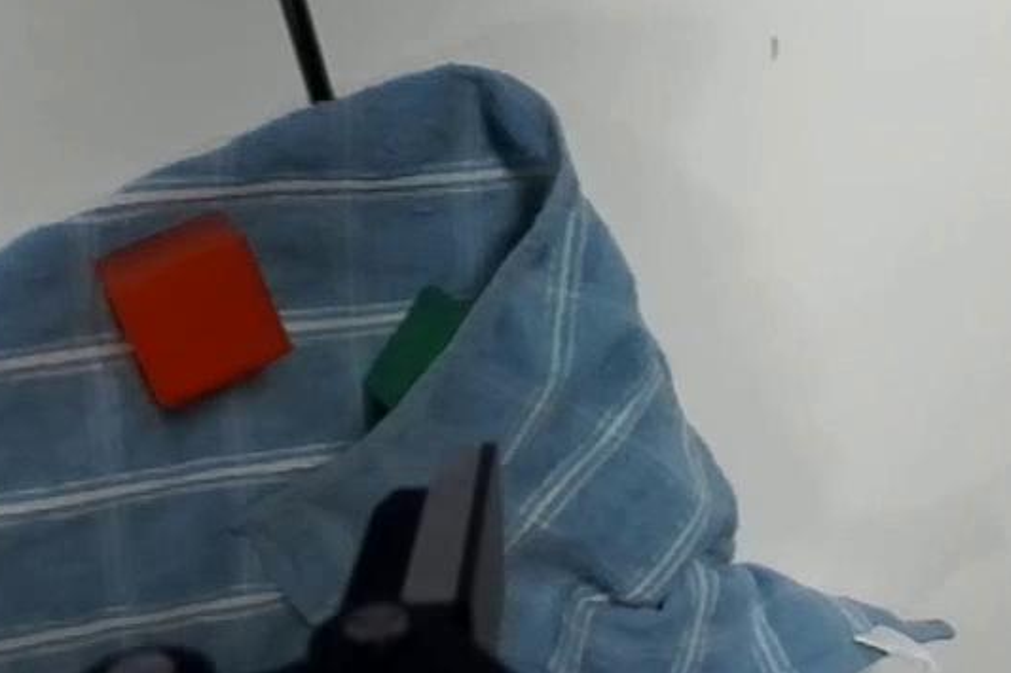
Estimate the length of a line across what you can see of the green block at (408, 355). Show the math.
Real span ≈ 6.4 cm
Edges: (366, 419), (450, 294)
Apparent span = √((450 − 366)² + (419 − 294)²) = 151 px
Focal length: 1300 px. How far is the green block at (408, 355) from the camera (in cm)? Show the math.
Depth = focal length × real span / apparent span = 1300 × 6.4 / 151 = 55.1 cm
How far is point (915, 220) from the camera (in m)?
0.636
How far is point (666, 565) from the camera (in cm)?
55.3
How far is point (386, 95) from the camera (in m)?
0.508
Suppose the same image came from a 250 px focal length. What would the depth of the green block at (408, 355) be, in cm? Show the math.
Depth = focal length × real span / apparent span = 250 × 6.4 / 151 = 10.6 cm
